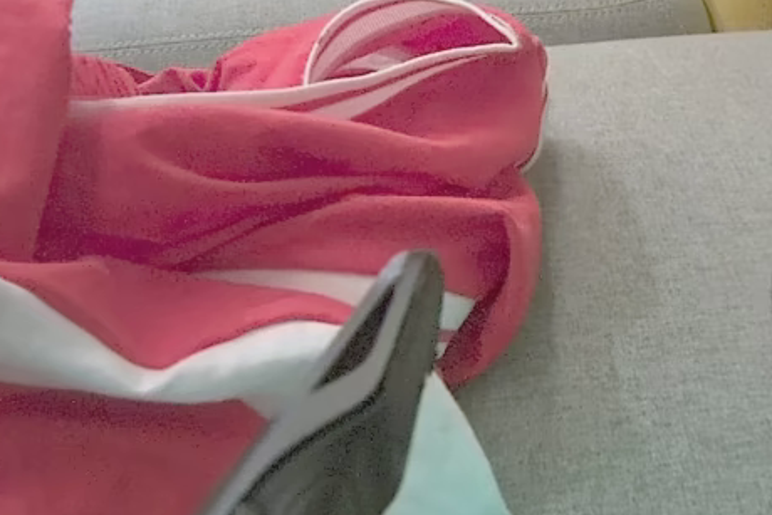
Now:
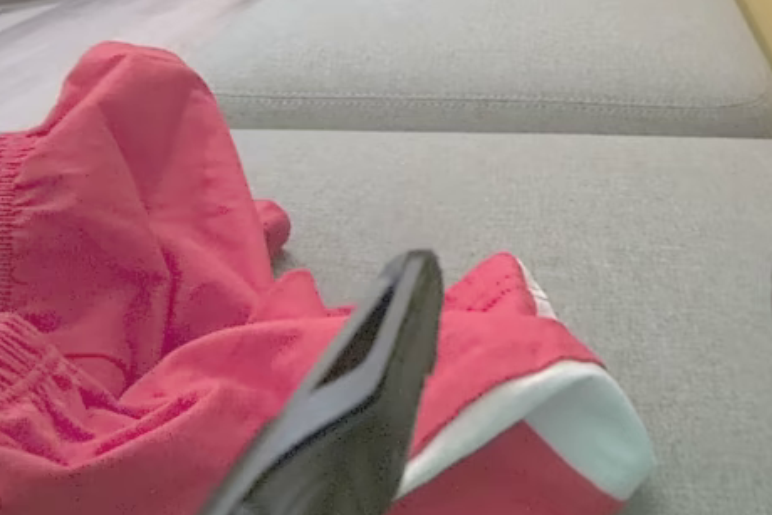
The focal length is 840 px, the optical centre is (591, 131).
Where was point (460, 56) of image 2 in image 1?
out of view
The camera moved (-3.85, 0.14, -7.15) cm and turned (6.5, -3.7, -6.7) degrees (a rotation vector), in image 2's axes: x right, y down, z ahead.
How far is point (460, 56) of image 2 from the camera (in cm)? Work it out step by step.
Match in image 1: out of view, so can't triangulate
Estimated depth: about 71.4 cm
